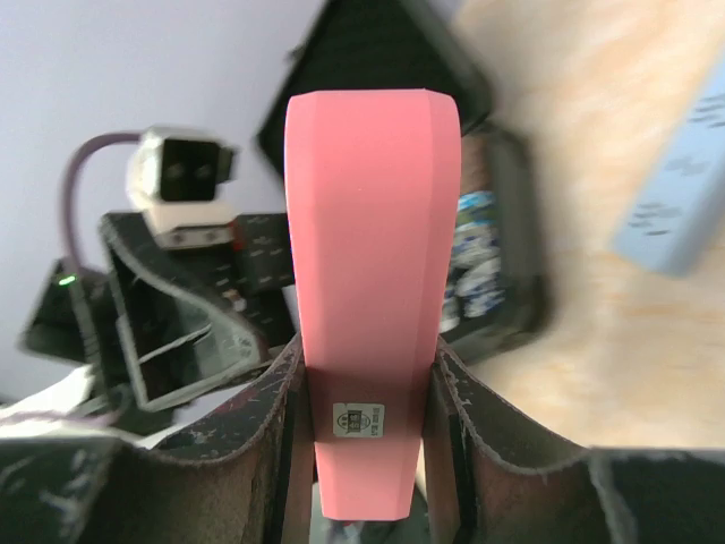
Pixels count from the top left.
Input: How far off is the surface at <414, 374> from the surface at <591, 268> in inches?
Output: About 11.7 inches
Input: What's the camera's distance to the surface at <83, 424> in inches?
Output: About 15.0 inches
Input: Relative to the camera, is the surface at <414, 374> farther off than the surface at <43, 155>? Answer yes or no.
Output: No
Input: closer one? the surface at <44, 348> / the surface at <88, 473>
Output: The surface at <88, 473>
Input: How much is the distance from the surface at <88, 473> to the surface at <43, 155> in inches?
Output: About 29.1 inches
